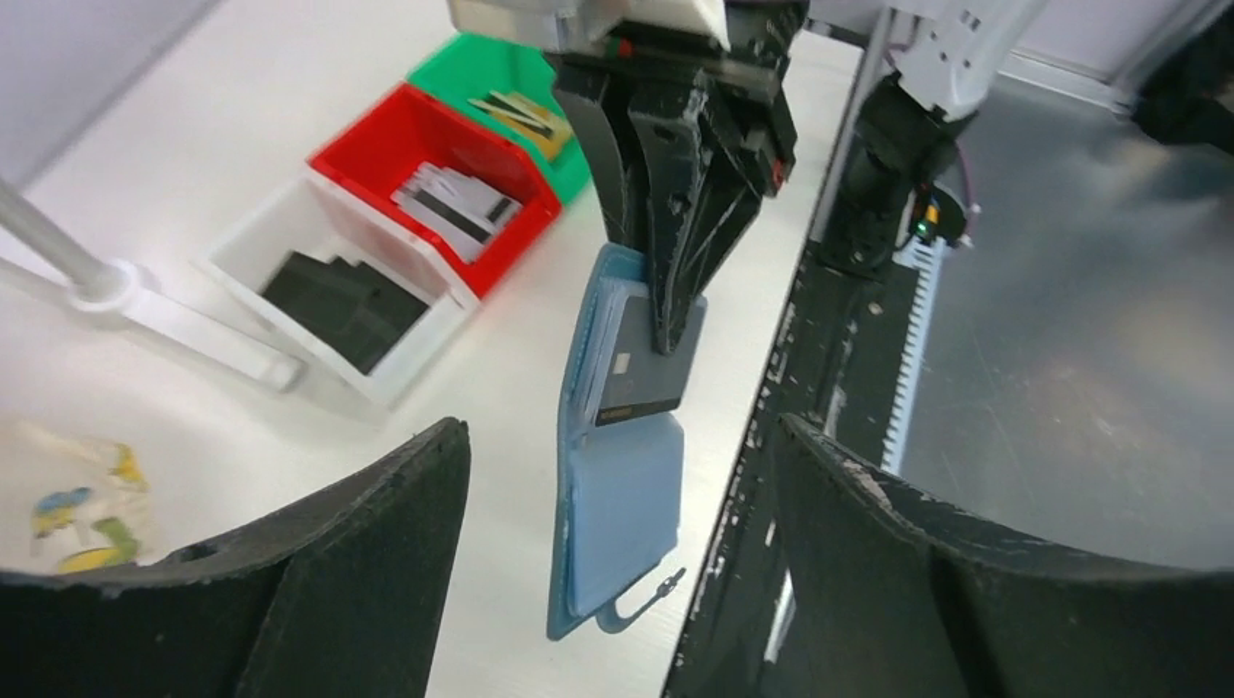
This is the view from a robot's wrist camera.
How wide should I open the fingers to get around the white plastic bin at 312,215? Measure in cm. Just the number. 11.9
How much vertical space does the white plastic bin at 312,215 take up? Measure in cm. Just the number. 6.9
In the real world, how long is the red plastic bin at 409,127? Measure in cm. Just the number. 18.4
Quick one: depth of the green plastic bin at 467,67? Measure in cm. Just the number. 61.4
